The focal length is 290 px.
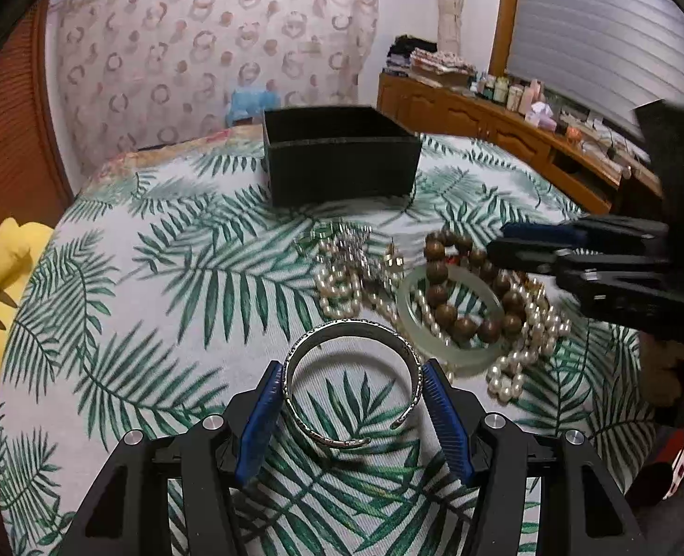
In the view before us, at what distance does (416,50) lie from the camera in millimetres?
1401

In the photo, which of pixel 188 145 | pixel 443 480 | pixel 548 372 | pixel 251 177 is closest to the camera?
pixel 443 480

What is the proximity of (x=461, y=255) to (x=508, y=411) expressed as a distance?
4.39 inches

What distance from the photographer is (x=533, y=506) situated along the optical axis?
84mm

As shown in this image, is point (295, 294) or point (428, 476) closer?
point (428, 476)

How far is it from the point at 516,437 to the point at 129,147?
2.346 meters

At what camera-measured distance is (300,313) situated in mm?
162

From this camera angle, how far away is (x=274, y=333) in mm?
152

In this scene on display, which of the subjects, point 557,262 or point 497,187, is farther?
point 497,187

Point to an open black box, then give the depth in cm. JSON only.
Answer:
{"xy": [341, 157], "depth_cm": 21.2}

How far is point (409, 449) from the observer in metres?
0.112

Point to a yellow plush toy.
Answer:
[4,274]

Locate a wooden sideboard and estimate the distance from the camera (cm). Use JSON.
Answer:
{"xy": [519, 129], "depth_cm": 102.6}

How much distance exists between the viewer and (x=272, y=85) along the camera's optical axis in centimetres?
167.9

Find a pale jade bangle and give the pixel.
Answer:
(420, 332)

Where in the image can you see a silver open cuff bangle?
(351, 383)

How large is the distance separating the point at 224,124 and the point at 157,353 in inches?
82.24

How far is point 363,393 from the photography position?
0.430 ft

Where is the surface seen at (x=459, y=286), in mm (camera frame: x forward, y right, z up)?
(183, 79, -5)

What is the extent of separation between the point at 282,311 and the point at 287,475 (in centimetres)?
8.9

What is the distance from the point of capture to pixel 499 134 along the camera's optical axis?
3.750ft

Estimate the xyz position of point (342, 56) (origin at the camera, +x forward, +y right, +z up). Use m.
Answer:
(1.646, -0.021, 1.614)
